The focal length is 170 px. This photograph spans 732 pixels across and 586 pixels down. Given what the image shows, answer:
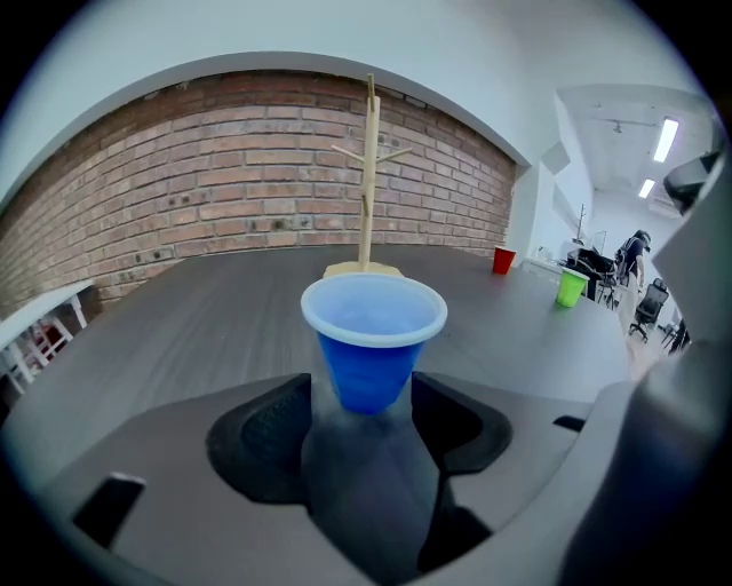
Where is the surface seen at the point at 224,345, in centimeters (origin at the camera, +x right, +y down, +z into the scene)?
(-14.7, 5.7, 14.9)

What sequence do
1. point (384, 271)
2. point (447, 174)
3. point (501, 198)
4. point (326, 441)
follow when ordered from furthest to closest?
point (501, 198)
point (447, 174)
point (384, 271)
point (326, 441)

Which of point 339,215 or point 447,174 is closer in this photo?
point 339,215

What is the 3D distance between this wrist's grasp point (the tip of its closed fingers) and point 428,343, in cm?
9.0

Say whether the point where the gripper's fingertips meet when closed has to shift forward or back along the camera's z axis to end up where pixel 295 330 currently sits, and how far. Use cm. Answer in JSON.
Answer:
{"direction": "forward", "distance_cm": 7.6}

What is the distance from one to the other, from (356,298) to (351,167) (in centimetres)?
69.1

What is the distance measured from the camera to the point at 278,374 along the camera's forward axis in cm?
12.9

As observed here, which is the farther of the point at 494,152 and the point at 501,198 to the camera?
the point at 501,198

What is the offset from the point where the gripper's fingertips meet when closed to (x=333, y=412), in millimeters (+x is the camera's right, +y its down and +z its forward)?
(-30, 31, -5)

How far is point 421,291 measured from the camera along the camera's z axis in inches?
4.25

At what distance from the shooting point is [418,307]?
0.363 ft

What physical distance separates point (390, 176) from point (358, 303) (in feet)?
2.473

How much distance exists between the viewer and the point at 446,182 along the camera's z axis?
770 mm

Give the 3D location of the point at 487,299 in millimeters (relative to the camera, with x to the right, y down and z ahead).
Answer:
(231, 16, 287)

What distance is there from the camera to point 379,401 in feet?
0.307

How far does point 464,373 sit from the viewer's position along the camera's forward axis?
5.43 inches

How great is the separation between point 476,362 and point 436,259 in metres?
0.472

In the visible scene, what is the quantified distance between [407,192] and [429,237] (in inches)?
10.27

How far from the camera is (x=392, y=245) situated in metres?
0.764

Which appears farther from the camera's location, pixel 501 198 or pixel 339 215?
pixel 501 198

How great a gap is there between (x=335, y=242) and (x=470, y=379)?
2.171ft

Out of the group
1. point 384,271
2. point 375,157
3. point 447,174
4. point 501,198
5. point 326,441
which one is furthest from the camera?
point 501,198

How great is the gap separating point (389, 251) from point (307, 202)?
361 mm

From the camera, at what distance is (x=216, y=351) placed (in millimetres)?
139

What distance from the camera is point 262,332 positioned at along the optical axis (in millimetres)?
176

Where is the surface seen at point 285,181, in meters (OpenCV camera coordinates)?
(-0.287, -0.395, 0.533)

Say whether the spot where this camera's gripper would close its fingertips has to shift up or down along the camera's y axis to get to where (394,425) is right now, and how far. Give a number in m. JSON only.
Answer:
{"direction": "down", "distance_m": 0.037}
